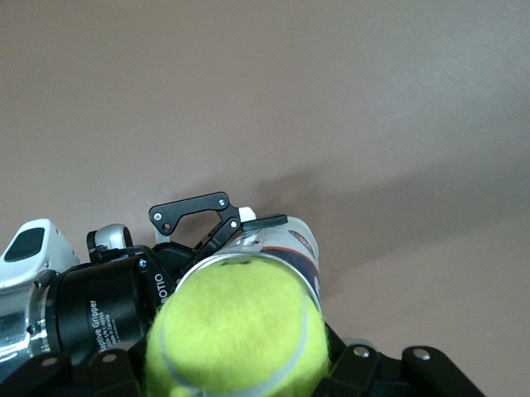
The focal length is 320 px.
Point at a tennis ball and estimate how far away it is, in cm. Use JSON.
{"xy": [240, 332], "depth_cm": 10.3}
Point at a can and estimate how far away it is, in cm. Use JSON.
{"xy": [287, 244], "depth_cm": 19.7}
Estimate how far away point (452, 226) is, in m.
0.340
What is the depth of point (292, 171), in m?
0.361
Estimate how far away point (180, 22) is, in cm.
36.1
